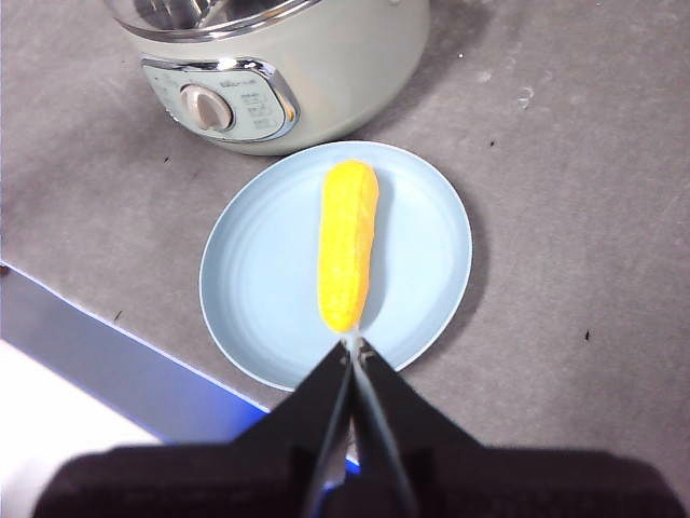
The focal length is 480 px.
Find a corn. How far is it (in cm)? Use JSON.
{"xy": [350, 186], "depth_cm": 35.5}
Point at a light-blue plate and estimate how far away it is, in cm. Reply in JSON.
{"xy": [257, 277], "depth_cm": 38.0}
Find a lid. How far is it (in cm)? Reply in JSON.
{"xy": [145, 21], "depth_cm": 36.0}
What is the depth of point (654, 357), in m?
0.292
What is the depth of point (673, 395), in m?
0.281
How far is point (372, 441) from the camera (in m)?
0.096
